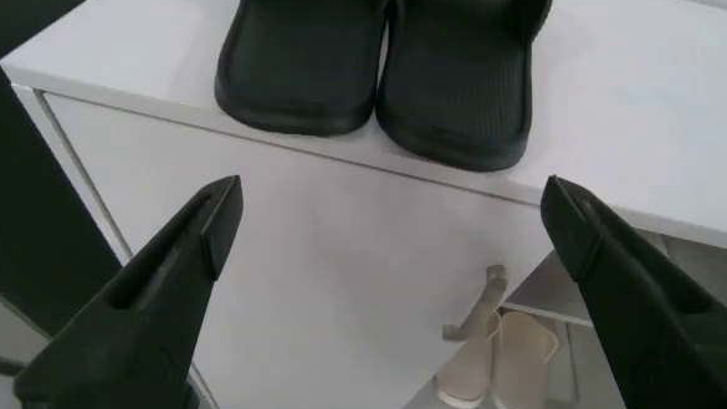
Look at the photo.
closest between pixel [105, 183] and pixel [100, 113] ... pixel [100, 113]
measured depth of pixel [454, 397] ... 538 mm
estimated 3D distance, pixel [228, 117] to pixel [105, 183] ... 118 mm
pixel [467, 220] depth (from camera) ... 224 mm
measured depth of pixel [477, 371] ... 565 mm
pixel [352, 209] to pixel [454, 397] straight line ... 417 mm
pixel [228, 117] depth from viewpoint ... 198 mm
